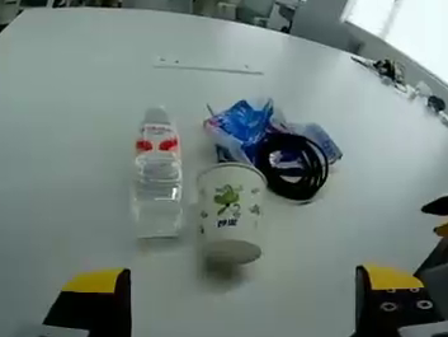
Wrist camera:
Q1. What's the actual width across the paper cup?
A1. roughly 2.3 inches

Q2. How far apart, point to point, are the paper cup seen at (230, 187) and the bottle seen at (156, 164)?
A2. roughly 2.9 inches

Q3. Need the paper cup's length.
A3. roughly 3.8 inches

